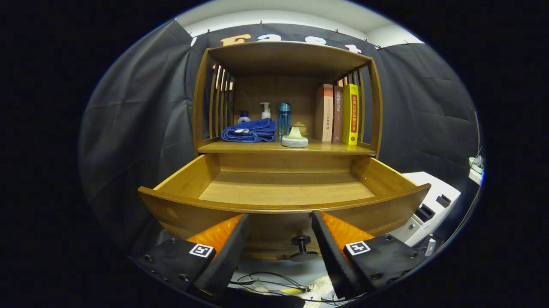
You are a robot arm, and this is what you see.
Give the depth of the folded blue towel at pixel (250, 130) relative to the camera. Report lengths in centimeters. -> The camera is 46.8 centimeters from the folded blue towel at pixel (250, 130).
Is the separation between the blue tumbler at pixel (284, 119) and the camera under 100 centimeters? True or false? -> True.
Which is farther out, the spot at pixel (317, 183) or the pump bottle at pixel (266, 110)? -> It's the pump bottle at pixel (266, 110).
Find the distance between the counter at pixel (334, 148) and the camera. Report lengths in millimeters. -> Roughly 390 millimeters from the viewpoint.
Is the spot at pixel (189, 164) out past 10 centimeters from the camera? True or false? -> True.
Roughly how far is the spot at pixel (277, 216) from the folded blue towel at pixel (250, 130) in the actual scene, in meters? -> Close to 0.386 meters.
